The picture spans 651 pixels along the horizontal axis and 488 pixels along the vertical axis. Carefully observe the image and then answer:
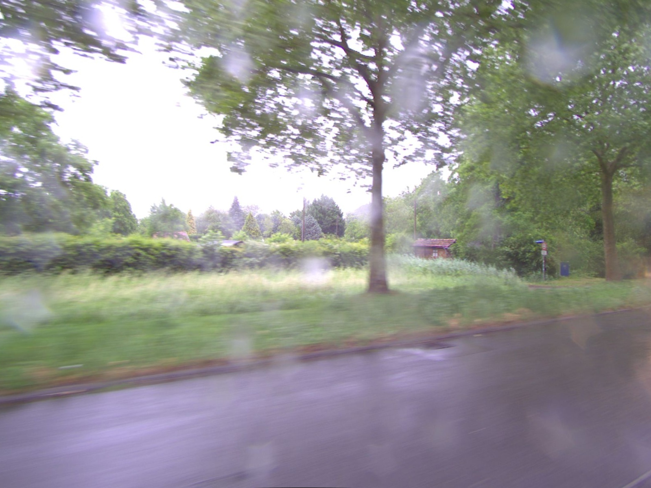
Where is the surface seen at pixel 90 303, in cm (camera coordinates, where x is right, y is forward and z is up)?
(-805, 1329, -195)

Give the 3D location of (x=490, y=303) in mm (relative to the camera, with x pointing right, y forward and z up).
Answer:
(3494, 8682, -1206)

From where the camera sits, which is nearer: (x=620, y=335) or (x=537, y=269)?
(x=620, y=335)

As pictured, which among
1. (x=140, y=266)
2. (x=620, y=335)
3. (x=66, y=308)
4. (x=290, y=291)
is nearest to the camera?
(x=620, y=335)

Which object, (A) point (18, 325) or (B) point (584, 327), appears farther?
(A) point (18, 325)

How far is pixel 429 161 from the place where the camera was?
52.4 ft

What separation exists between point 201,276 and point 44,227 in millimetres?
9628

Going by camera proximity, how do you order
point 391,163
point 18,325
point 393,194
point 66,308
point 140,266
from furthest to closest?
point 393,194 → point 140,266 → point 391,163 → point 66,308 → point 18,325

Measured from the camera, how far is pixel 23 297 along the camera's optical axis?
13.5 m

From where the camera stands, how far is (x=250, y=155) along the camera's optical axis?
1415 cm

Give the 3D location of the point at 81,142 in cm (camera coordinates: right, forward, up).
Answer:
(-1510, 2415, 605)

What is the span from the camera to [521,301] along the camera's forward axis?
9662 millimetres

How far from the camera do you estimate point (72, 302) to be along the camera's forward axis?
12476mm

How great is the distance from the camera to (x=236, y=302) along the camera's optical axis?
1522cm

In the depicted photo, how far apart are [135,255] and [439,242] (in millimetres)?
29753

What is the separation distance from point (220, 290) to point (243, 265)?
301 inches

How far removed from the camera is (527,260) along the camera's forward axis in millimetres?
33874

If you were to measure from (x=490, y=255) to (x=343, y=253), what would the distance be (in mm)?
14451

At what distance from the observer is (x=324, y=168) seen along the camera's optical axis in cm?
1882

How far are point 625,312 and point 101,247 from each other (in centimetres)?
2057

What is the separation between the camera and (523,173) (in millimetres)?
22642

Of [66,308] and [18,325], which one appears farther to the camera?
[66,308]

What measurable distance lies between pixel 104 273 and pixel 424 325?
18181mm
